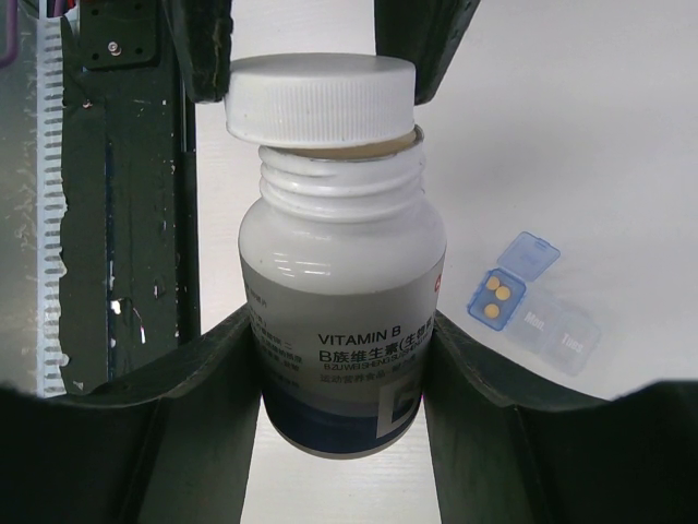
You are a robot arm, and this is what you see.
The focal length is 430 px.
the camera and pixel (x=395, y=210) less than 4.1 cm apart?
no
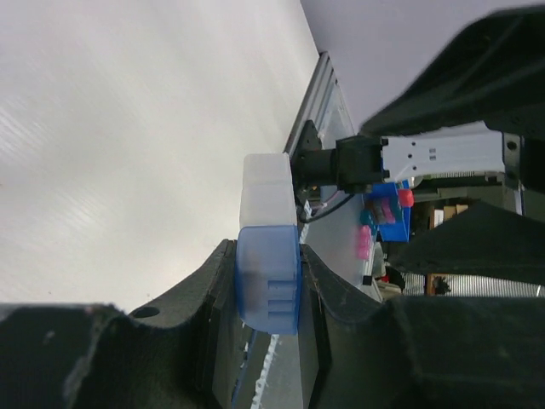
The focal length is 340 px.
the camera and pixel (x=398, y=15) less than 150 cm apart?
yes
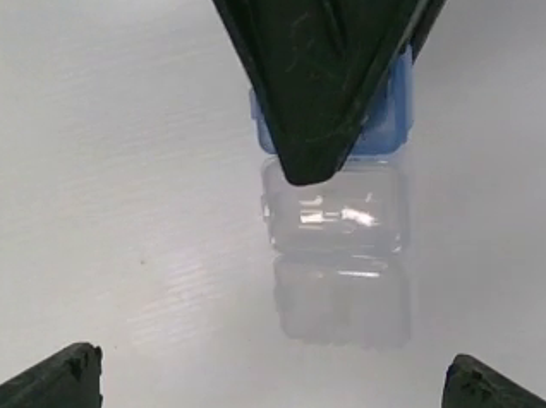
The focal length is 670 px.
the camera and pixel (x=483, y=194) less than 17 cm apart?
no
